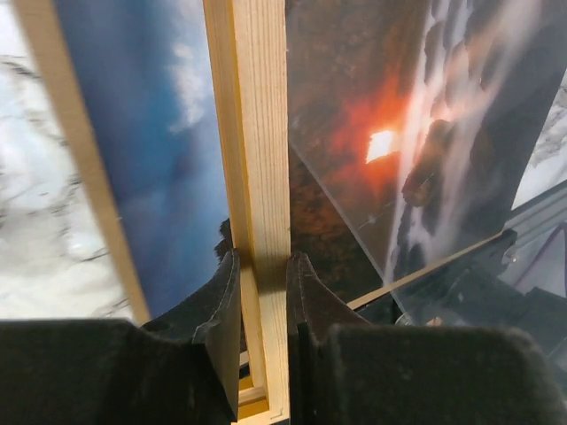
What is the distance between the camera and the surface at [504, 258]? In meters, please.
0.458 m
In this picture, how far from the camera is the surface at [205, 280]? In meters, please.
0.228 m
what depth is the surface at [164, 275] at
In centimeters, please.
21.1 cm
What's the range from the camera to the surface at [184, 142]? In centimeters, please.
18.1 cm
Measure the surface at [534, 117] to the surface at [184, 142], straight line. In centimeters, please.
34.0 cm
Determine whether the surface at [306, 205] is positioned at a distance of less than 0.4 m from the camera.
yes
